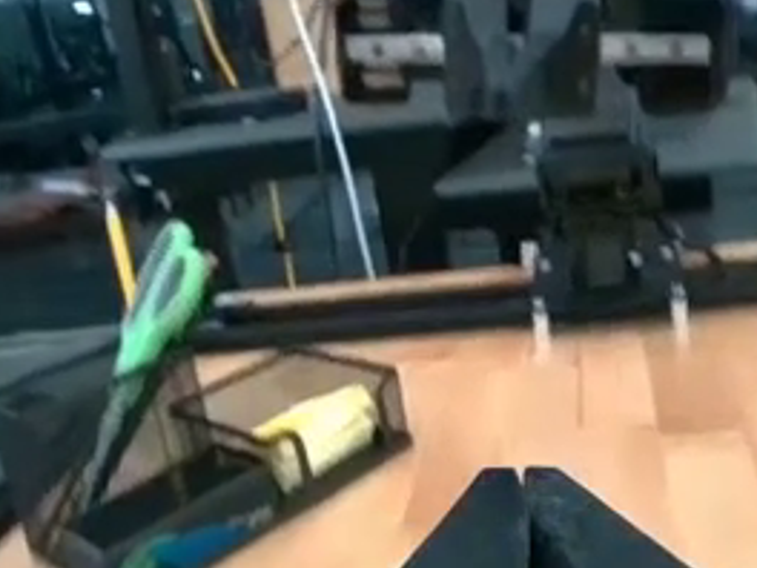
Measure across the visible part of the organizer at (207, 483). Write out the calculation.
True size ≈ 22.4 cm
Opposite edges: (18, 518), (391, 369)
Apparent size = sqrt((391 - 18)^2 + (518 - 369)^2) = 402 px
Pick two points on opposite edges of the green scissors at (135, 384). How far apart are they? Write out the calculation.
True size ≈ 16.0 cm
Opposite edges: (88, 513), (191, 233)
Apparent size = sqrt((191 - 88)^2 + (513 - 233)^2) = 298 px
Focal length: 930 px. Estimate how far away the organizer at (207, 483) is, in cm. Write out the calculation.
Depth = focal length * true size / apparent size = 930 * 22.4 / 402 = 51.8 cm
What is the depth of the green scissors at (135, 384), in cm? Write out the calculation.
Depth = focal length * true size / apparent size = 930 * 16.0 / 298 = 49.9 cm
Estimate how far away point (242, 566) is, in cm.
48.0
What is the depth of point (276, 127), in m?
1.117
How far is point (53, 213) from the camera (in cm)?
197.9
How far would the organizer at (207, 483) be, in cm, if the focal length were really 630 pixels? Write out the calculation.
Depth = focal length * true size / apparent size = 630 * 22.4 / 402 = 35.1 cm
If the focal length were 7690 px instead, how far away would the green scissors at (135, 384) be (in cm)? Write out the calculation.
Depth = focal length * true size / apparent size = 7690 * 16.0 / 298 = 412.9 cm
